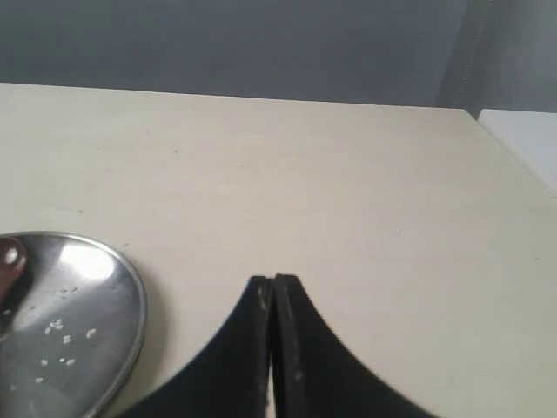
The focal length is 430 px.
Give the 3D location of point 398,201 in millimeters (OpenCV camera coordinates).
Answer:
(132, 11, 468)

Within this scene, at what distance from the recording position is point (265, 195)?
1.501 feet

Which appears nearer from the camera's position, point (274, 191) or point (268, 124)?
point (274, 191)

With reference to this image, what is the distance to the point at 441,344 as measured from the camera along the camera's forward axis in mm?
319

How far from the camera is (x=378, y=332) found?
12.75 inches

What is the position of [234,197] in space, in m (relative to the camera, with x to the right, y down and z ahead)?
(-0.045, 0.006, 0.451)

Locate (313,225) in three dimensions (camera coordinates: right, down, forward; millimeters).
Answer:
(36, 33, 423)

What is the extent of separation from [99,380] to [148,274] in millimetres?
97

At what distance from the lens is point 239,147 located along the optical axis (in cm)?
53.9

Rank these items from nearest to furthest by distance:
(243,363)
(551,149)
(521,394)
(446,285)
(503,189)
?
(243,363) < (521,394) < (446,285) < (503,189) < (551,149)

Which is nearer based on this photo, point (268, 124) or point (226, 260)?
point (226, 260)

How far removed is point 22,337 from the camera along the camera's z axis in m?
0.295

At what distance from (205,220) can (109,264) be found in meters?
0.101

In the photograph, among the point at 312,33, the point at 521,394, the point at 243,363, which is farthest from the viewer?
the point at 312,33

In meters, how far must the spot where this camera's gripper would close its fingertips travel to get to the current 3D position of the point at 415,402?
0.212

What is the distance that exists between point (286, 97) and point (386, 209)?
56.2 cm

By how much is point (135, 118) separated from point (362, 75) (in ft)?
1.821

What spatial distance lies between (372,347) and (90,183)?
323 millimetres

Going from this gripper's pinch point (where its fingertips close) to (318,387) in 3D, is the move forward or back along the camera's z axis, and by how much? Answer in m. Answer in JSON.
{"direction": "back", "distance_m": 0.053}

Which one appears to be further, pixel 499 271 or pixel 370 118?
pixel 370 118

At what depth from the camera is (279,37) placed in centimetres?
88.4

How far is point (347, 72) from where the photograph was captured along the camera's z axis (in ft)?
3.102

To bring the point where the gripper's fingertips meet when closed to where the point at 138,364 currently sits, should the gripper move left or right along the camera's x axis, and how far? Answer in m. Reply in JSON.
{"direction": "left", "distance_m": 0.091}

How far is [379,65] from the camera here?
37.24 inches

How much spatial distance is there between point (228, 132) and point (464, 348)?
376 mm

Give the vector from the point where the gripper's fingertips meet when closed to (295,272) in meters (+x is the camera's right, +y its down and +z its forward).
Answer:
(0.016, 0.037, 0.248)

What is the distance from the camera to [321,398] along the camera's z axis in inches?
2.50
